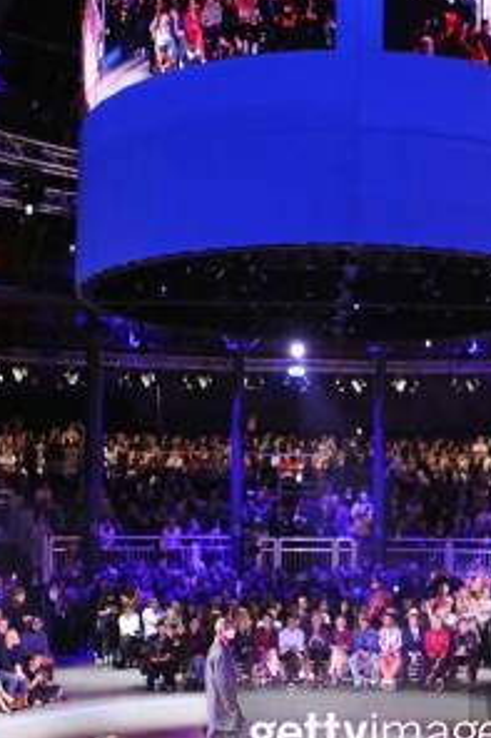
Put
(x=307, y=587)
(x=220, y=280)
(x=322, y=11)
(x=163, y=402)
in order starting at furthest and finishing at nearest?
(x=163, y=402) > (x=307, y=587) > (x=220, y=280) > (x=322, y=11)

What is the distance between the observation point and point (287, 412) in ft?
116

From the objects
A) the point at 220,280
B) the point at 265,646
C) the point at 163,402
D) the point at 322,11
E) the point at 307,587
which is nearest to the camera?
the point at 322,11

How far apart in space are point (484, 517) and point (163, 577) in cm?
708

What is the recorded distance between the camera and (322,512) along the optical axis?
90.9 feet

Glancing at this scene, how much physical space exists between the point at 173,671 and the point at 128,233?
8943 millimetres

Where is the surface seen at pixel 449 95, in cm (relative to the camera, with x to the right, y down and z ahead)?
(146, -194, 987)

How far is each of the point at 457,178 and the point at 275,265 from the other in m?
3.15

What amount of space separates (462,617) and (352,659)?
2.11 metres

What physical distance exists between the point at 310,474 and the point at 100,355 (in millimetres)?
6758

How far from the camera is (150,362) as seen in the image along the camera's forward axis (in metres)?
27.9

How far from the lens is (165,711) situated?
53.5ft

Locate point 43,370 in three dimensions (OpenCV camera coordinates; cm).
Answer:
(-497, 6, 3419)

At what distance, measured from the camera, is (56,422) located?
114 ft

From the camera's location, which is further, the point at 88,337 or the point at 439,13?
the point at 88,337

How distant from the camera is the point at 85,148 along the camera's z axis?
11.3m

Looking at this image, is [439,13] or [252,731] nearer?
[439,13]

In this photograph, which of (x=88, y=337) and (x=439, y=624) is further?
(x=88, y=337)

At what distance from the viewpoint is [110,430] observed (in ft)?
114

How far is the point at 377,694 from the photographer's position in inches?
676

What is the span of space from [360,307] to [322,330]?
5.25 ft

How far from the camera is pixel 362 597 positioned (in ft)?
69.3

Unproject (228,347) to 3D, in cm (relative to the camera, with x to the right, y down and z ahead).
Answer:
(-33, -40, 2674)
